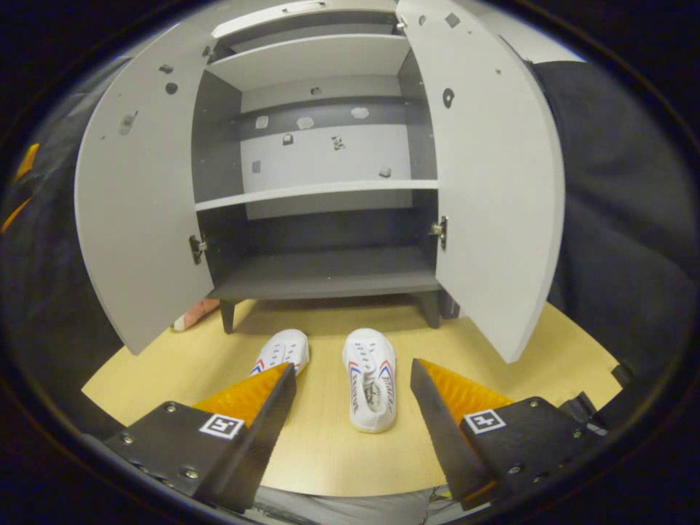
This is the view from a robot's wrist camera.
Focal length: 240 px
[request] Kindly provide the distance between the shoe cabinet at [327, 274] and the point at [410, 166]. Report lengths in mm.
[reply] 423 mm
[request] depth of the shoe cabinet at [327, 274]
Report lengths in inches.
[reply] 18.3 in
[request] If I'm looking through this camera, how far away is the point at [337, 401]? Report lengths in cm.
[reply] 28.4 cm
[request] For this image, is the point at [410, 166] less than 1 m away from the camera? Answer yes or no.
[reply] yes
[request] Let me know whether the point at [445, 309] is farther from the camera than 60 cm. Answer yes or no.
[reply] no
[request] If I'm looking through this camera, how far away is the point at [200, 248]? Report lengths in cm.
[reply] 37.2 cm
